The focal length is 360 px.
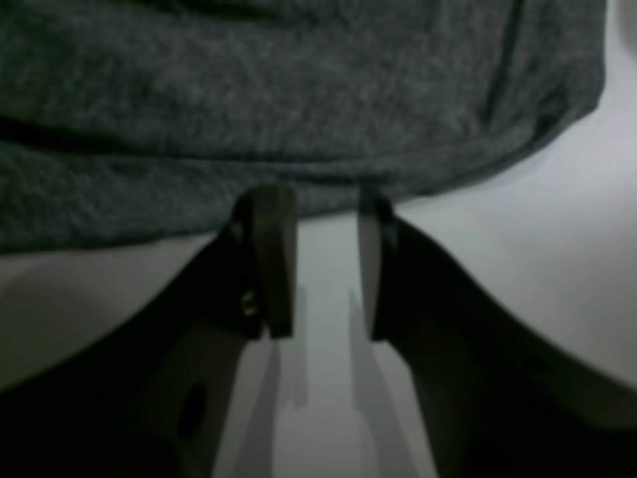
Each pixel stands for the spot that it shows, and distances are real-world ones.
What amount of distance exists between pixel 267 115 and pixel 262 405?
120 mm

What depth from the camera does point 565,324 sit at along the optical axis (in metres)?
0.167

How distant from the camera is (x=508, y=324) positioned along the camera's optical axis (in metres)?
0.061

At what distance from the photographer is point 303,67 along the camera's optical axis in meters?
0.147

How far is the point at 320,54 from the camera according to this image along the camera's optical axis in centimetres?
14.8

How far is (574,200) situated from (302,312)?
136 millimetres

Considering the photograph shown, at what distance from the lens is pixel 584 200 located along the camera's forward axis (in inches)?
6.54

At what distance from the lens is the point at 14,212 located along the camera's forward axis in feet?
0.478

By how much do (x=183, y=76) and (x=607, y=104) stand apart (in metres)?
0.189

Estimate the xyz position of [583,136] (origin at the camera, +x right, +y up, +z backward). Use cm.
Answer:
(12.3, 4.8, -16.5)

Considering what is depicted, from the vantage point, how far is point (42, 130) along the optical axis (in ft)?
0.475

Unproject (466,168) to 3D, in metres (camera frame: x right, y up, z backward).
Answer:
(0.064, 0.030, -0.156)

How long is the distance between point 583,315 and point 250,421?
0.523ft

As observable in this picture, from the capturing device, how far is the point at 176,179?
0.149 meters

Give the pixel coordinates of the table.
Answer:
[630,232]
